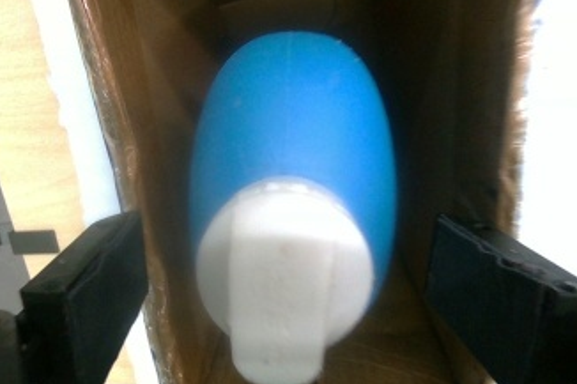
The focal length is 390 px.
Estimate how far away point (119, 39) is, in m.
0.100
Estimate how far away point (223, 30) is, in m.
0.222
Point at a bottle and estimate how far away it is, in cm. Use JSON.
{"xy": [292, 206], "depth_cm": 5.4}
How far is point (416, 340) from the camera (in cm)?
12.9
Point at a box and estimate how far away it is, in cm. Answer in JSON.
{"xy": [436, 43], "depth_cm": 12.1}
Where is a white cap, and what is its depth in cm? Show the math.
Location: (282, 262)
Opposite edges: (243, 189), (324, 350)
Span in pixels = √((324 − 243)² + (350 − 189)²) = 180 px
Actual span ≈ 2.6 cm
Distance = focal length × actual span / span in pixels = 390 × 2.6 / 180 = 5.6 cm
